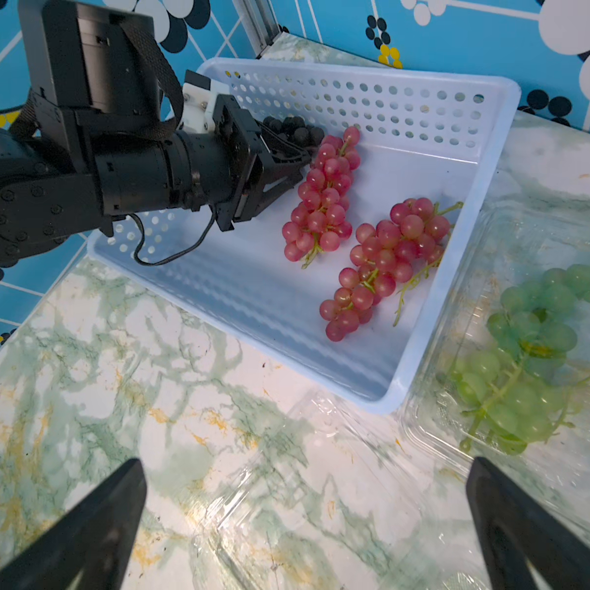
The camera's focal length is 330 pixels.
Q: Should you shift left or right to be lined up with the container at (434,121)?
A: right
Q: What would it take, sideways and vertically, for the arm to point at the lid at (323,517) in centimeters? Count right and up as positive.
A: [1.9, -17.8]
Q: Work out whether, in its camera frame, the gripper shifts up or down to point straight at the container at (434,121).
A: up
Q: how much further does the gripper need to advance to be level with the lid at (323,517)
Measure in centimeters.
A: 9.4
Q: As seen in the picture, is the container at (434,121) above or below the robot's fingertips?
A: above
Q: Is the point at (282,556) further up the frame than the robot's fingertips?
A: no
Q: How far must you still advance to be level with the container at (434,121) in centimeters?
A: 27.7
